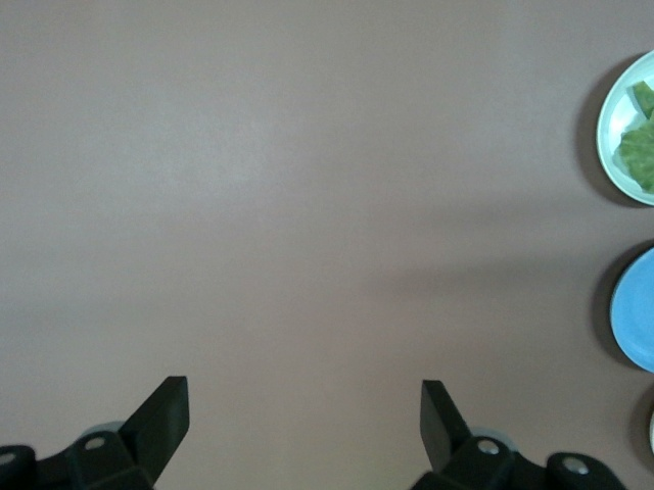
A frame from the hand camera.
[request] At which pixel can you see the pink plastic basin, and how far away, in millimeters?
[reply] I don't see any pink plastic basin in this image.
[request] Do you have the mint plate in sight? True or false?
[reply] True.
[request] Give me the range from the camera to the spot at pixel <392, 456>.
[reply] 599 millimeters.
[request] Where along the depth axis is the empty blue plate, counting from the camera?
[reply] 539 millimeters.
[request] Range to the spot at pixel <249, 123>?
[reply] 525 millimeters.
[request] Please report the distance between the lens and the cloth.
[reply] No cloth in view, so I can't say.
